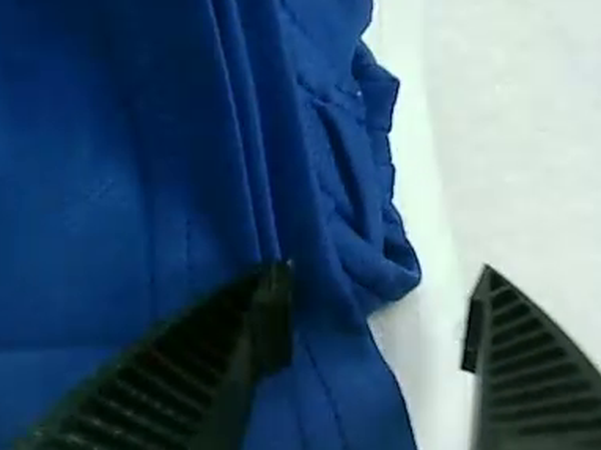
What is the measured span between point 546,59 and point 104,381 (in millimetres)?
175

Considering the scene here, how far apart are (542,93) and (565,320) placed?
0.071 m

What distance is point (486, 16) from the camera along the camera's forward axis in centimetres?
21.7

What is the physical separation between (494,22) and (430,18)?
0.069ft

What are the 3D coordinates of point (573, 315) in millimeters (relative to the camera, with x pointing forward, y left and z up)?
(218, -85, -28)

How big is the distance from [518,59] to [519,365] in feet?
0.458

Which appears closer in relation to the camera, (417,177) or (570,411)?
(570,411)

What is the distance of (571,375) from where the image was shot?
0.101 m

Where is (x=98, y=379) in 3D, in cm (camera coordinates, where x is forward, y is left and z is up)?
(9.9, 2.7, -2.1)

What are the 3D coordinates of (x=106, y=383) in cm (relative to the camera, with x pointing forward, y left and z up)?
(9.9, 2.6, -2.1)

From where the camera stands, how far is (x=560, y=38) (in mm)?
220

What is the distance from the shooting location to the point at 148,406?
9.7 centimetres

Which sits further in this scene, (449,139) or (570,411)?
(449,139)

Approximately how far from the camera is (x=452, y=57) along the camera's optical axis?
21.5 cm

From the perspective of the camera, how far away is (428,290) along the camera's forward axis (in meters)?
0.211

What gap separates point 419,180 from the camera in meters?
0.212

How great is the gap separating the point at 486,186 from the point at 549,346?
0.113 metres

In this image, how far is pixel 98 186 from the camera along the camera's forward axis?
0.148 meters

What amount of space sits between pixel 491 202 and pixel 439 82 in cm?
4.0

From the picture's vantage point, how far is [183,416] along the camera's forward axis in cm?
9.7
